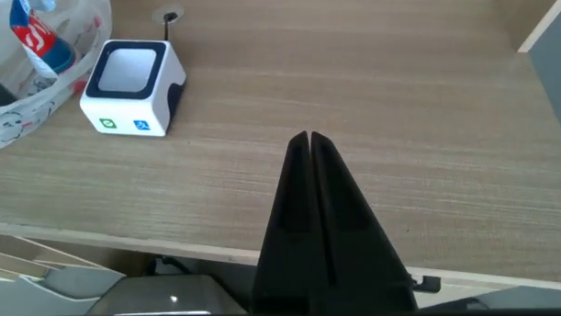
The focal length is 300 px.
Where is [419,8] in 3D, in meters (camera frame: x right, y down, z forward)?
(0.253, -0.273, 0.539)

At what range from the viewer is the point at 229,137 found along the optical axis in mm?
394

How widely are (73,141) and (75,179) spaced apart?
61 mm

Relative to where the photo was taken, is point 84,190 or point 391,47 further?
point 391,47

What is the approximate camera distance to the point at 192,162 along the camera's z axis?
37.5cm

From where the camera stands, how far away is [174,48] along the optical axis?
1.619 feet

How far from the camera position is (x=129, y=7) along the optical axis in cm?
56.0

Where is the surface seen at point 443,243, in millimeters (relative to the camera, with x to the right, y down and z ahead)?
(175, 92, 317)

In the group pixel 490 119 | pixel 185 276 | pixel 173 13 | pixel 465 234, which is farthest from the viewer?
pixel 185 276

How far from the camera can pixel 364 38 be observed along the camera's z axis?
497 mm

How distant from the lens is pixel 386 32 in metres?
0.504

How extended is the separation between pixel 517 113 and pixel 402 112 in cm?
16.0

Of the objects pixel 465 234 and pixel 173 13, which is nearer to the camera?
pixel 465 234

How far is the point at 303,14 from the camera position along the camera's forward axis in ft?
1.757

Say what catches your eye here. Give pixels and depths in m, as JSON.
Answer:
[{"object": "scanner", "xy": [134, 85], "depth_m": 0.367}]

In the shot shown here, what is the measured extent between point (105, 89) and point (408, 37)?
464 mm

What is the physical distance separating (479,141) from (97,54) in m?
0.559

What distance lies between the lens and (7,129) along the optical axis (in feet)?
1.225
